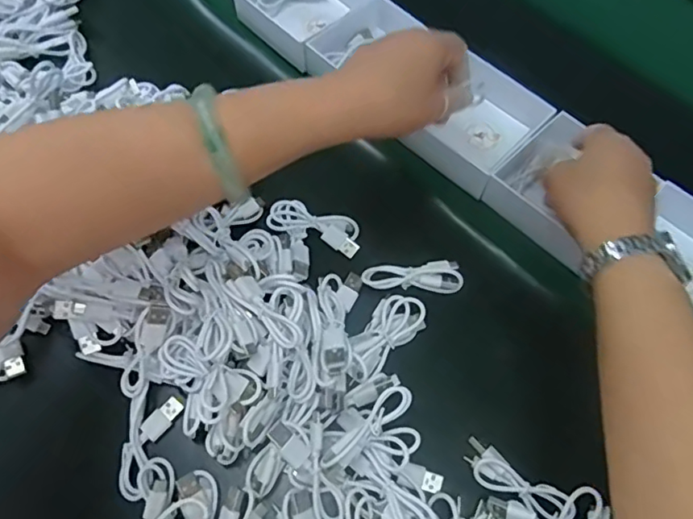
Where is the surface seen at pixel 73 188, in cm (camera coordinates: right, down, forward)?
(-13.0, -3.4, 26.1)

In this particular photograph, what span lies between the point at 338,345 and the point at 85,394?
8.40 inches

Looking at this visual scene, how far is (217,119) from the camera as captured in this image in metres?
0.294

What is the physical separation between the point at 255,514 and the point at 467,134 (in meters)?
0.348

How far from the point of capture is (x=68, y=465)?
0.419 meters

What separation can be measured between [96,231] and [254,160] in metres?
0.091

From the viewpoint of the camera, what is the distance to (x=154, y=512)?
32.6cm

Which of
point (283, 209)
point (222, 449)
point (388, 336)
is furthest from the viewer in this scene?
point (283, 209)

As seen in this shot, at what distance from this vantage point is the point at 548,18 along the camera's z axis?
1002 mm

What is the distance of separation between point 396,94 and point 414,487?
245 millimetres

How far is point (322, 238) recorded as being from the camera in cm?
41.8

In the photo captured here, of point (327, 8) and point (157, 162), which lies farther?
point (327, 8)

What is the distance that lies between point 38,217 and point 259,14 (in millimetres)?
366

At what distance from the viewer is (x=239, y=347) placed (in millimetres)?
349

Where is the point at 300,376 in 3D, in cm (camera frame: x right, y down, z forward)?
(-3.0, 7.7, 35.9)

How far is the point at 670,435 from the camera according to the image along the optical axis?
0.246 m

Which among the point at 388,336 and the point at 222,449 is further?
the point at 388,336

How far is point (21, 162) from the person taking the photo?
9.99 inches

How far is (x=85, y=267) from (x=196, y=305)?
0.082 m

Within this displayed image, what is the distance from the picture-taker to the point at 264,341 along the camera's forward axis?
35.8cm

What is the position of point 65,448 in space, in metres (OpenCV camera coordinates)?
(-0.214, 0.144, 0.417)

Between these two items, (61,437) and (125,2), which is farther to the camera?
(125,2)

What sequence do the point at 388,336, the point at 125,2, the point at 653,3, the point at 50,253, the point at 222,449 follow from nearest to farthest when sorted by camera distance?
the point at 50,253, the point at 222,449, the point at 388,336, the point at 125,2, the point at 653,3
